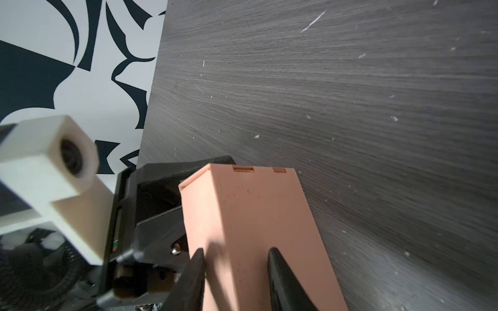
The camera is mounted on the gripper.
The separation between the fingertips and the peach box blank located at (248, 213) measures 0.9 inches.
